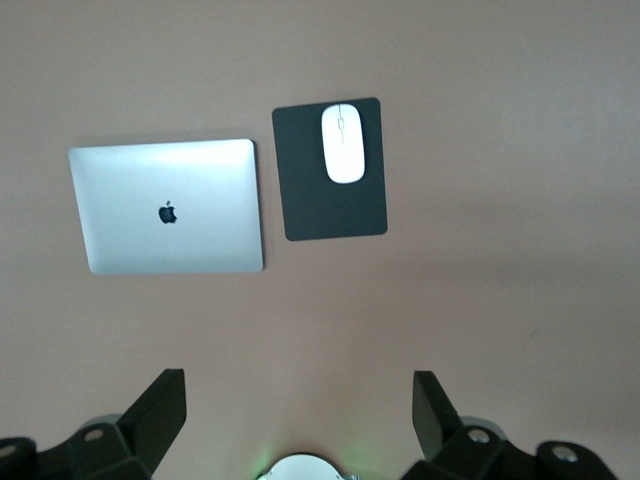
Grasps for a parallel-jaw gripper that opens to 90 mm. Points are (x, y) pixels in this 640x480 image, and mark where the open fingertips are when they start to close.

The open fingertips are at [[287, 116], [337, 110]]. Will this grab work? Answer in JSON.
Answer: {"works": false, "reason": "finger_hits_object"}

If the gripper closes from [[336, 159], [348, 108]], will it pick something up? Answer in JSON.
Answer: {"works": false, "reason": "too_narrow"}

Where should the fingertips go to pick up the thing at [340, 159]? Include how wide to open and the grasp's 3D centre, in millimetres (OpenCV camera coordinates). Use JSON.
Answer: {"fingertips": [[317, 146], [370, 139]], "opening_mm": 80, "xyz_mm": [31, -154, 588]}

